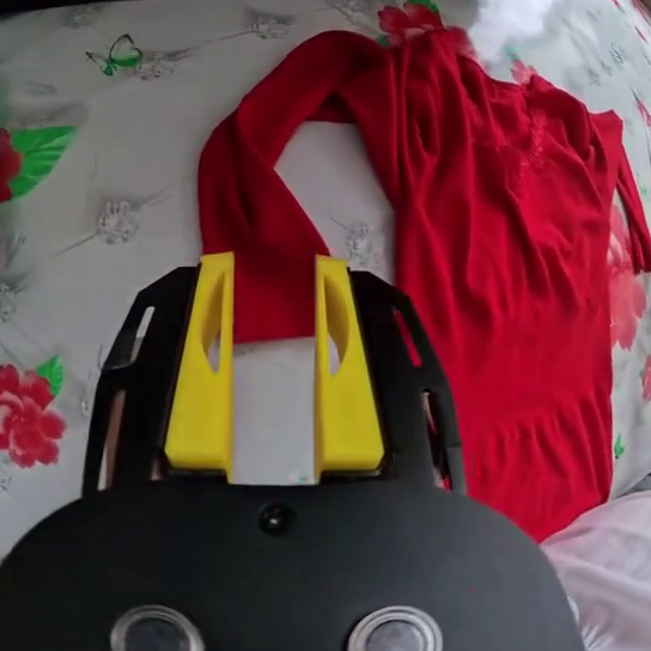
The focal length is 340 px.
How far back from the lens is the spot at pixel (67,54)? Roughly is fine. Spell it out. sixteen centimetres
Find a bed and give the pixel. (184,67)
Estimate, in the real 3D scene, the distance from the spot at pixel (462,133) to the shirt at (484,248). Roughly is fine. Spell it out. ten centimetres
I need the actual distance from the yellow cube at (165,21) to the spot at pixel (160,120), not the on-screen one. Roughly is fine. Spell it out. no yellow cube in this image
